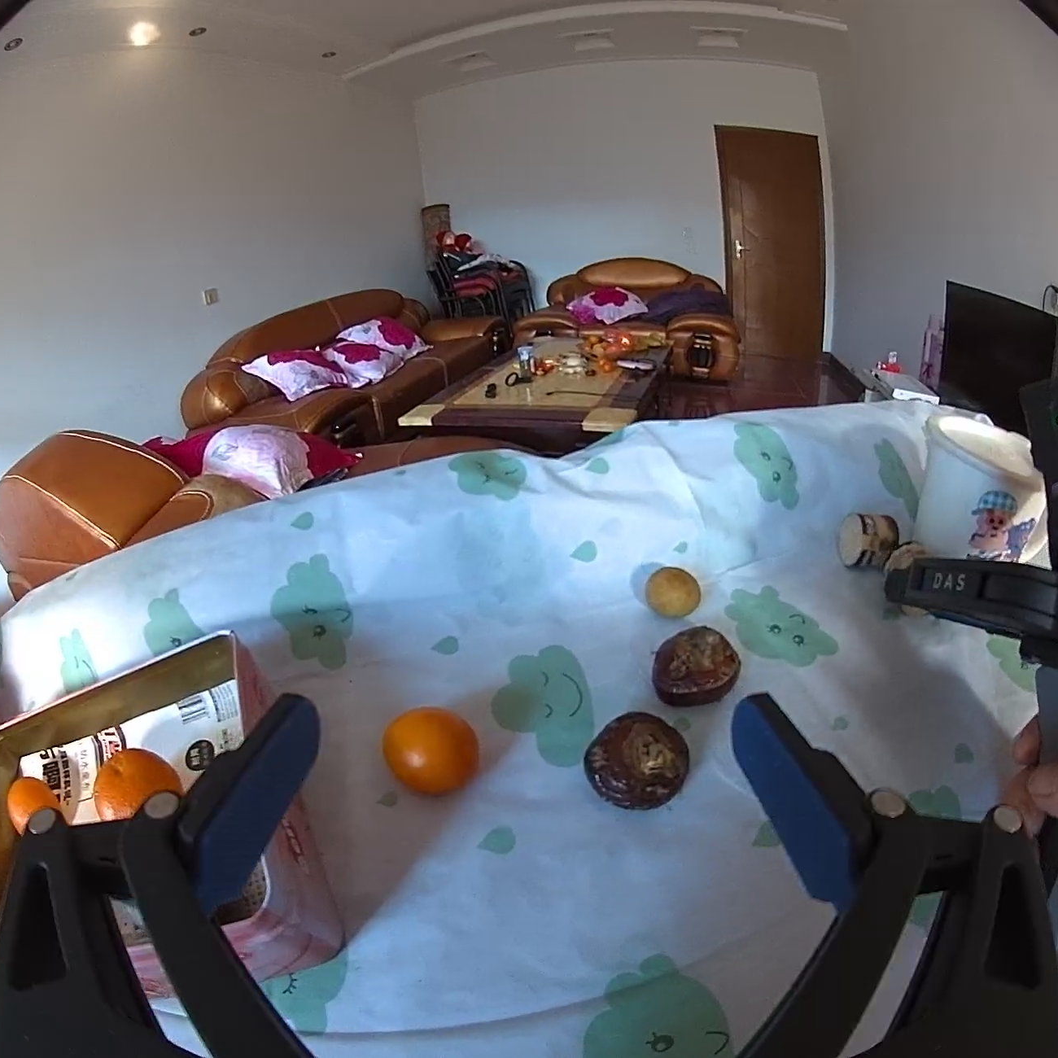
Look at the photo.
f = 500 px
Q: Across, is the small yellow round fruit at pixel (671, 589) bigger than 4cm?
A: no
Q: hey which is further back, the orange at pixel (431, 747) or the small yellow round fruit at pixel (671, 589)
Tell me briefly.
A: That would be the small yellow round fruit.
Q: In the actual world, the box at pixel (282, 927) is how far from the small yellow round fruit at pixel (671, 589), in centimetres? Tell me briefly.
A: approx 22.4cm
